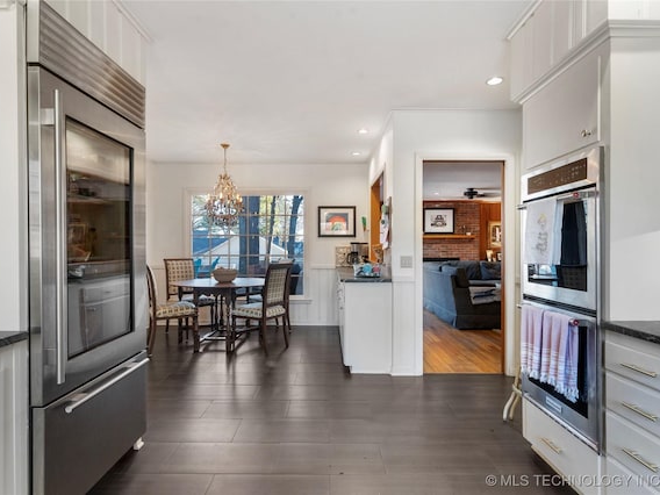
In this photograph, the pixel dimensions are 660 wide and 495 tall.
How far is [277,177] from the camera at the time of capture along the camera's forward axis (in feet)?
19.3

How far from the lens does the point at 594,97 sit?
164 centimetres

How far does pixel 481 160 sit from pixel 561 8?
191 centimetres

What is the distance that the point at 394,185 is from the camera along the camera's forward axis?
3.65 meters

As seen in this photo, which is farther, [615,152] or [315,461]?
[315,461]

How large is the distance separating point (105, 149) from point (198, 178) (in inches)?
164

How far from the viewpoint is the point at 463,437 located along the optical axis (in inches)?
94.9

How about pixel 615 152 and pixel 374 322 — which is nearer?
pixel 615 152

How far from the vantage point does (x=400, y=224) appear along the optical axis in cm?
363

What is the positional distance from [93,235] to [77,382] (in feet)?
2.27

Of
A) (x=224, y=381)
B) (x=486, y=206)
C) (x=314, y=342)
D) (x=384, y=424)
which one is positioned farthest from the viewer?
(x=486, y=206)

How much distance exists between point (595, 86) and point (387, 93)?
6.09 ft

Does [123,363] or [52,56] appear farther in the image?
[123,363]

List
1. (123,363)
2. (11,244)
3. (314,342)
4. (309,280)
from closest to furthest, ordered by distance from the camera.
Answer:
(11,244) < (123,363) < (314,342) < (309,280)

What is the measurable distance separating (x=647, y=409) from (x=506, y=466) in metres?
0.99

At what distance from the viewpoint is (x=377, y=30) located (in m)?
2.29

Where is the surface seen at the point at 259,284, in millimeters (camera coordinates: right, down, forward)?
(-911, 475, 4722)

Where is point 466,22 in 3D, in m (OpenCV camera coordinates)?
(0.83, -1.36, 2.22)

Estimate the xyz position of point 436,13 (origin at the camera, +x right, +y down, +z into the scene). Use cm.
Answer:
(62, -136, 213)

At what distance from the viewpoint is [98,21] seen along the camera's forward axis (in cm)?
184

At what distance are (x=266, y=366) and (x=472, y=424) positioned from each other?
2.06 metres

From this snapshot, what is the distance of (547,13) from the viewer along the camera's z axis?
77.3 inches

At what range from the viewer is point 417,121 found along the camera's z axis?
3.65m
